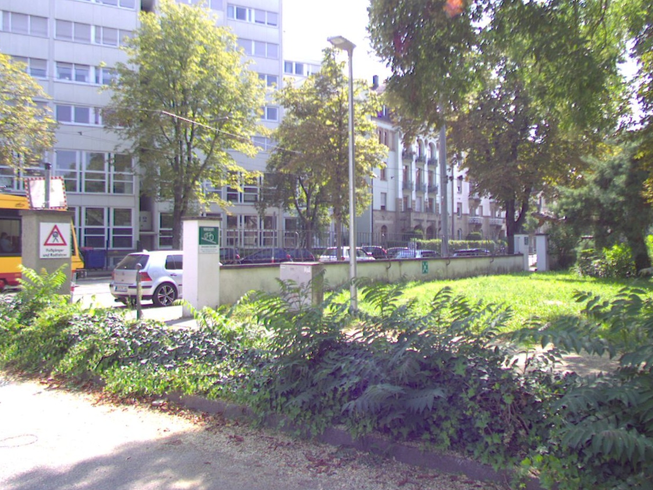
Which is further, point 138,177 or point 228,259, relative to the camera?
point 138,177

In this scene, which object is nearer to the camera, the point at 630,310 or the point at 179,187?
the point at 630,310

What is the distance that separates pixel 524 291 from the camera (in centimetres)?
1299

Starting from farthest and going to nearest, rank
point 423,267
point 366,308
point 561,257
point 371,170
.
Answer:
1. point 561,257
2. point 371,170
3. point 423,267
4. point 366,308

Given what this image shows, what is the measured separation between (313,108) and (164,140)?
1925 centimetres

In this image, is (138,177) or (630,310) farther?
(138,177)

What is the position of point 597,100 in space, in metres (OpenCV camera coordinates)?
(4.09, -2.11, 8.57)

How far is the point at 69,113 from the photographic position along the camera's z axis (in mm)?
39315

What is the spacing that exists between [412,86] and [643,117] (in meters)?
6.63

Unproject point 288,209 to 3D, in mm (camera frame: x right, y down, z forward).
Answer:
(-3125, -2885, 47955)

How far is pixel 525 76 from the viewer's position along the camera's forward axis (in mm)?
4780

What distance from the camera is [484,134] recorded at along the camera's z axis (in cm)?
3375

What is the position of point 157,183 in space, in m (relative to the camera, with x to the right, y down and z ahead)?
(-10.64, -3.80, 36.91)

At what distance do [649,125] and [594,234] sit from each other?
35.1ft

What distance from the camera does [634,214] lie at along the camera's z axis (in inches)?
677

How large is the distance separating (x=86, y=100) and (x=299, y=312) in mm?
35217

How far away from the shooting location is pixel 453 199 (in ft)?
260

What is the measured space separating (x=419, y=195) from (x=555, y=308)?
6212 cm

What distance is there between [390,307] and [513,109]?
22309 millimetres

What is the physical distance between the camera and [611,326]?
7.70m

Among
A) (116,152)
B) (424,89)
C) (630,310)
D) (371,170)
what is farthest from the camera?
(116,152)

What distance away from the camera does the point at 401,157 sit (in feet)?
222

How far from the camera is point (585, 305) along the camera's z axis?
10.1m
